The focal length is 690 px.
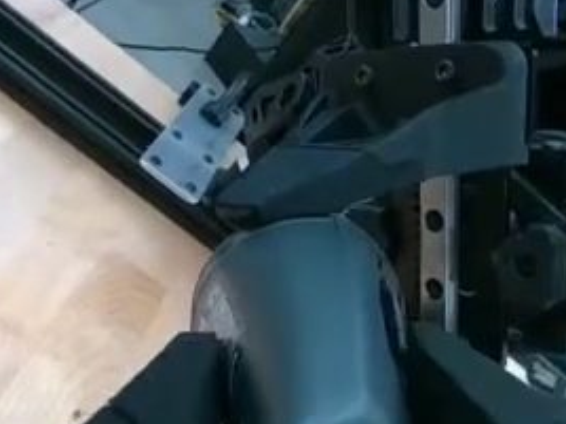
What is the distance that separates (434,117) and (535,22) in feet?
0.12

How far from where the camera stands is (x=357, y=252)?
4.38 inches

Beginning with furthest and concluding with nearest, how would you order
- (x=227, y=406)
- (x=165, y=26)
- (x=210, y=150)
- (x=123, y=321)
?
(x=165, y=26), (x=210, y=150), (x=123, y=321), (x=227, y=406)

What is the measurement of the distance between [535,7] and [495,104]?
27mm

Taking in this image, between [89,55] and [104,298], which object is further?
[89,55]

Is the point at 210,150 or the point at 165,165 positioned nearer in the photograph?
the point at 165,165

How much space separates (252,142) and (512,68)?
341 mm

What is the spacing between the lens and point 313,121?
180mm

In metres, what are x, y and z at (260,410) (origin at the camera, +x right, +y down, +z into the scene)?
(-0.003, 0.024, 0.083)

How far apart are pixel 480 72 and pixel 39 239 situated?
298mm

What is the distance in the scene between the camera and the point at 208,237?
1.603 ft

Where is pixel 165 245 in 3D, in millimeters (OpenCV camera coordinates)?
(-80, 23, 462)

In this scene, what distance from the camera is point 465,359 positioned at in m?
0.09

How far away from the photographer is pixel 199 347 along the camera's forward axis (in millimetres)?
93

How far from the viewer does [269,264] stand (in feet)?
0.35

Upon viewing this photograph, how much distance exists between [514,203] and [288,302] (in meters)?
0.11

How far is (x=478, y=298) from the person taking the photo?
0.630 ft

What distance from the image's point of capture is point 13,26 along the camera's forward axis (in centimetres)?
49.4

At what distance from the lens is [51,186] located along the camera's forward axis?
428 millimetres

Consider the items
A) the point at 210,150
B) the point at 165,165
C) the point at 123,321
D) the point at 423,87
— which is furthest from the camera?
the point at 210,150

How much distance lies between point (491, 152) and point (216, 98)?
47.4 centimetres

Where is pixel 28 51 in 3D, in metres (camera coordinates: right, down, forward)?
(-0.187, -0.117, 0.495)

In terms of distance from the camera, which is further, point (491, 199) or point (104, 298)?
point (104, 298)
